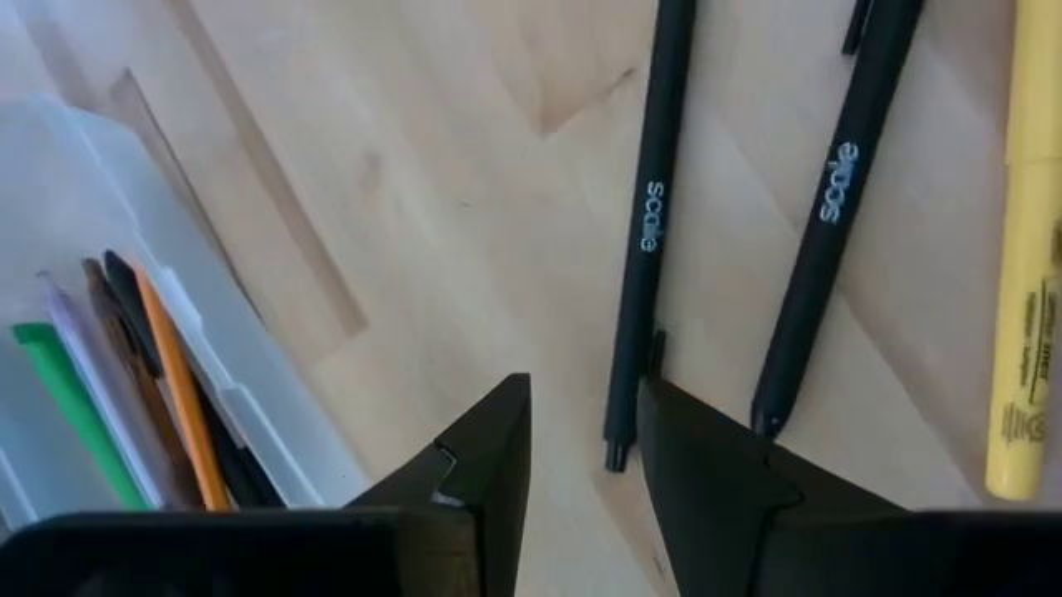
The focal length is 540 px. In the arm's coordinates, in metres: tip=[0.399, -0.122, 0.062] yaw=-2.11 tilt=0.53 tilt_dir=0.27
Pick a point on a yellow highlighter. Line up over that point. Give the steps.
Yellow highlighter: pixel (1026, 314)
Spot straight below the gripper: (638, 369)
Offset right in the image: about 0.088 m
Offset up in the image: about 0.017 m
Image right, in the arm's axes = (cos(yaw), sin(yaw)) = (cos(-2.11), sin(-2.11)) = (-0.513, -0.858)
Image up, in the arm's axes = (-sin(yaw), cos(yaw)) = (0.858, -0.513)
Move = offset right * image right + offset up * image up = 0.088 * (-0.513, -0.858) + 0.017 * (0.858, -0.513) = (-0.031, -0.084) m
New position = tip + move = (0.399, -0.122) + (-0.031, -0.084) = (0.368, -0.206) m
Distance to move = sqrt((-0.031)^2 + (-0.084)^2) = 0.090 m
Already lined up (within 0.02 m)? 0.090 >= 0.02, so no
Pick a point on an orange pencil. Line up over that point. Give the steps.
Orange pencil: pixel (175, 367)
Spot straight below the gripper: (638, 369)
Offset right in the image: about -0.175 m
Offset up in the image: about -0.005 m
Image right, in the arm's axes = (cos(yaw), sin(yaw)) = (cos(-2.11), sin(-2.11)) = (-0.513, -0.858)
Image up, in the arm's axes = (-sin(yaw), cos(yaw)) = (0.858, -0.513)
Move = offset right * image right + offset up * image up = -0.175 * (-0.513, -0.858) + (-0.005) * (0.858, -0.513) = (0.085, 0.153) m
New position = tip + move = (0.399, -0.122) + (0.085, 0.153) = (0.484, 0.031) m
Distance to move = sqrt(0.085^2 + 0.153^2) = 0.175 m
Already lined up (within 0.02 m)? 0.175 >= 0.02, so no
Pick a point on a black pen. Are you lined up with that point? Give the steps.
Black pen: pixel (842, 191)
Spot straight below the gripper: (638, 369)
Offset right in the image: about 0.052 m
Offset up in the image: about 0.046 m
Image right, in the arm's axes = (cos(yaw), sin(yaw)) = (cos(-2.11), sin(-2.11)) = (-0.513, -0.858)
Image up, in the arm's axes = (-sin(yaw), cos(yaw)) = (0.858, -0.513)
Move = offset right * image right + offset up * image up = 0.052 * (-0.513, -0.858) + 0.046 * (0.858, -0.513) = (0.013, -0.068) m
New position = tip + move = (0.399, -0.122) + (0.013, -0.068) = (0.412, -0.190) m
Distance to move = sqrt(0.013^2 + (-0.068)^2) = 0.069 m
Lined up (within 0.02 m)? 0.069 >= 0.02, so no
